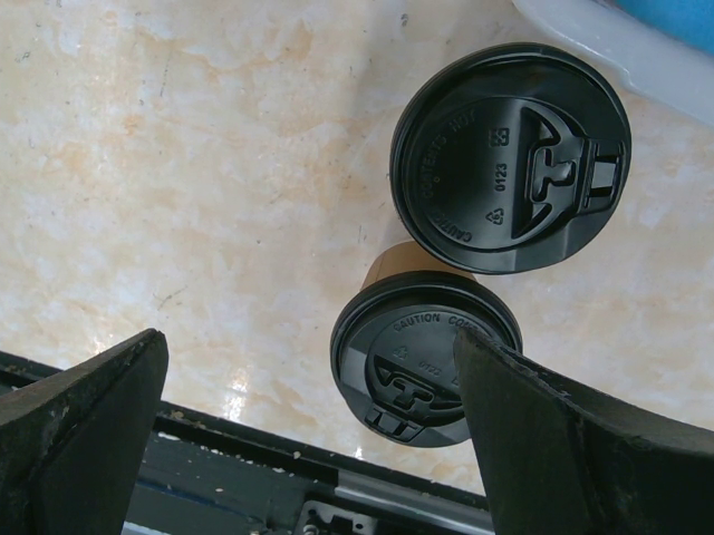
Between the surface at <136, 486> and the surface at <254, 26>, the one closer to the camera is the surface at <254, 26>.
From the lens, the surface at <6, 35> is about 26.7 cm away.
Measured from the camera, the surface at <406, 354> is 22.0 cm away.
In this photo, of the surface at <250, 33> and the surface at <511, 459>, the more distant one is the surface at <250, 33>.
The distance between the camera and the surface at <566, 447> comes out to 8.6 cm.
